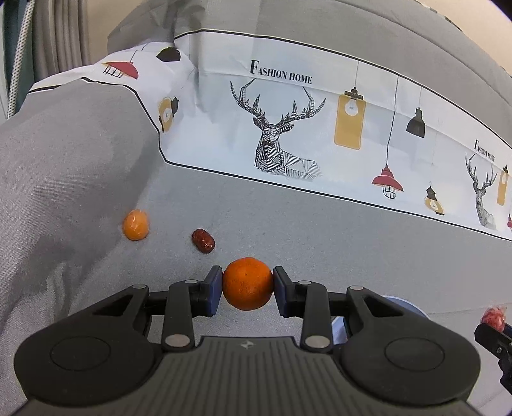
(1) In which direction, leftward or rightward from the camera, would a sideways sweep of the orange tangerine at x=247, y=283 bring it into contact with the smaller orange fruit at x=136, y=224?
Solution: leftward
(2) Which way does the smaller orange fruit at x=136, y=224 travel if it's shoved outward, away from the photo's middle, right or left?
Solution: left
